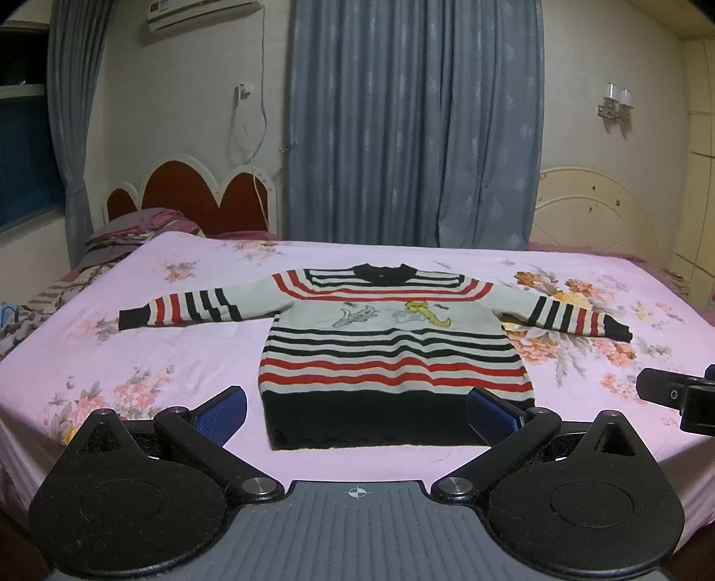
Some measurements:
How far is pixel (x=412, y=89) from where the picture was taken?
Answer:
It's about 165.4cm away.
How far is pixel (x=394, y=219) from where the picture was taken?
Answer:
It's about 199.3cm away.
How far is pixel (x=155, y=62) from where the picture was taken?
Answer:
It's about 153.8cm away.
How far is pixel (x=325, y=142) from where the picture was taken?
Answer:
It's about 179.2cm away.
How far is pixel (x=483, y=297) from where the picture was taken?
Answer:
It's about 71.9cm away.
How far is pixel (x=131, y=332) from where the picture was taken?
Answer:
It's about 53.5cm away.
